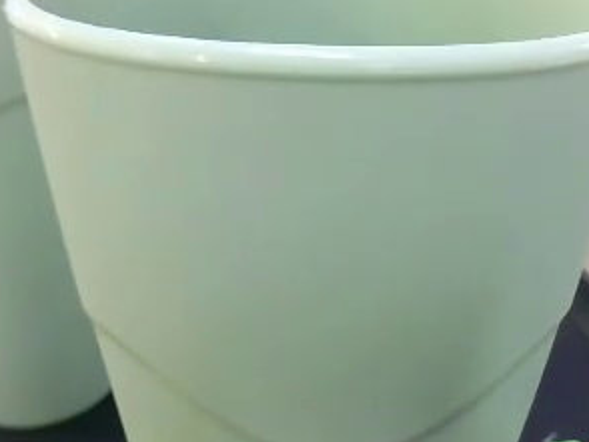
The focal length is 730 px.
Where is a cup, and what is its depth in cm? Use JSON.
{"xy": [327, 141], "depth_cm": 6.4}
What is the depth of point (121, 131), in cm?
7.0
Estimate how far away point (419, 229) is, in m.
0.07
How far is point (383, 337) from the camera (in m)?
0.08
